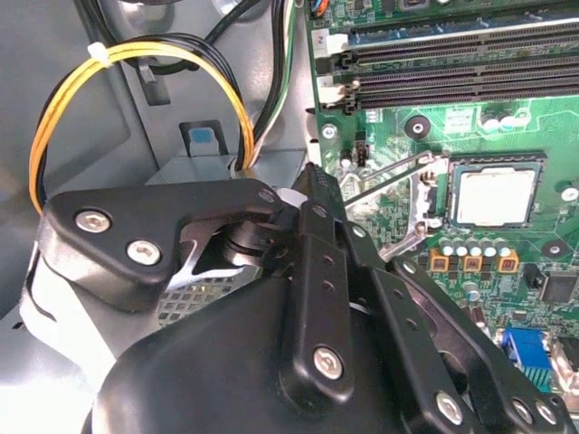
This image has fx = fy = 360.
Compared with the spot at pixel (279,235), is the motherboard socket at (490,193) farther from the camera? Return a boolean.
true
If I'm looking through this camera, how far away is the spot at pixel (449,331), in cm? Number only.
10.3
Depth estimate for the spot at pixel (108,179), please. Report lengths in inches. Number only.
7.7
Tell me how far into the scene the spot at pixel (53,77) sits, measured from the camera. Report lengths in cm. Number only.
15.8
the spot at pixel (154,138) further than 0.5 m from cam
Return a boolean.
false
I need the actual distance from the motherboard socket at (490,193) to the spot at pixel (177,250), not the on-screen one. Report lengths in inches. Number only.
6.3
